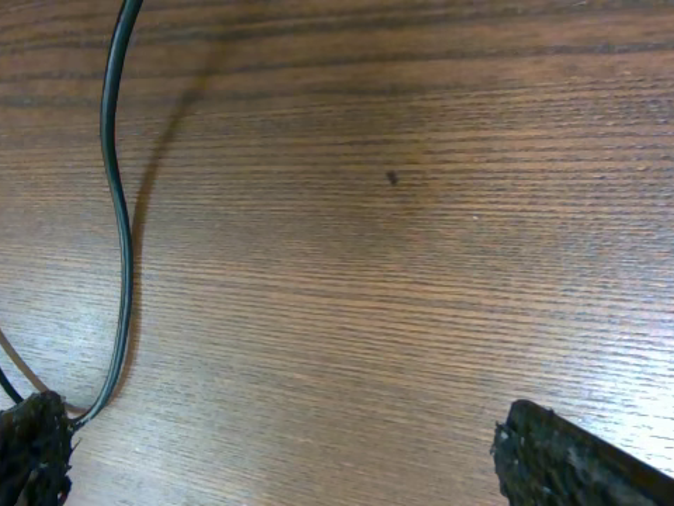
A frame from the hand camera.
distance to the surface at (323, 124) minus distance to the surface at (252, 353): -30 millimetres
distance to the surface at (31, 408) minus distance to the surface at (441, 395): -87 millimetres
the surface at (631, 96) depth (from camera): 129 millimetres
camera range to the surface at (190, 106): 161 millimetres
